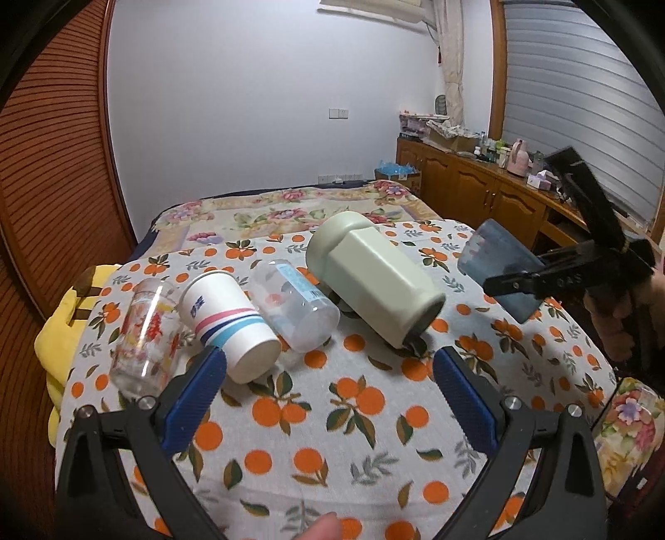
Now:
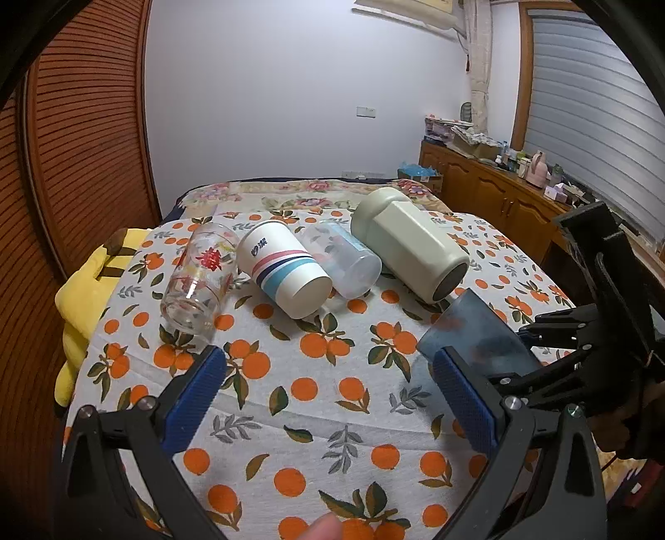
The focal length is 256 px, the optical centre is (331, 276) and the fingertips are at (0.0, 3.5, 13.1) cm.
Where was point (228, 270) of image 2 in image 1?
[173, 329]
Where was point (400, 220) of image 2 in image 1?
[359, 255]
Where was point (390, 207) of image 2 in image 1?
[348, 239]
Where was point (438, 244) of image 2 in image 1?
[406, 283]
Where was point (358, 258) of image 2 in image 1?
[310, 311]
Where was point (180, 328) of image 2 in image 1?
[134, 396]
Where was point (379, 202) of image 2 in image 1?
[336, 232]
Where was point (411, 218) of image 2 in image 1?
[372, 251]
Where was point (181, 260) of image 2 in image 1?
[124, 324]
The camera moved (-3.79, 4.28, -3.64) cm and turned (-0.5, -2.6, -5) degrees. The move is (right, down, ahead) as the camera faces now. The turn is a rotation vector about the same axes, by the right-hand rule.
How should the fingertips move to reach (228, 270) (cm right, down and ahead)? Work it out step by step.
In image 1: (173, 329)
Lens distortion: too large to triangulate
Depth by eye ≈ 23.9 cm
Right of the camera ≈ -10.2 cm
Down from the camera ≈ -0.6 cm
Offset = (right, down, depth) - fingertips = (-10.2, -0.6, 23.9) - (0.0, 3.5, 13.1) = (-10.2, -4.1, 10.8) cm
Between the fingers? no
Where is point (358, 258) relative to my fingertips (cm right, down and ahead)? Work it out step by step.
In image 1: (310, 311)
Lens distortion: small
With the camera's turn undone = (310, 311) rotated by (0.5, 2.6, 5) degrees = (319, 307)
Shift in y = 307 - 258 = 49 px
Pixels from centre = 307 - 276 = 31 px
Depth = (focal length * move down - pixels from centre * move ahead) / shift = (256 * 4.28 - 31 * (-3.64)) / 49 = (1095.68 - (-112.84)) / 49 = 1208.52 / 49 = 24.7 cm
Right of the camera = (x - centre x) * depth / focal length = (358 - 331) * 24.7 / 256 = 2.6 cm
Down from the camera = (y - centre y) * depth / focal length = (258 - 276) * 24.7 / 256 = -1.7 cm
Offset = (right, down, depth) - fingertips = (2.6, -1.7, 24.7) - (0.0, 3.5, 13.1) = (2.6, -5.2, 11.6) cm
Between the fingers? no
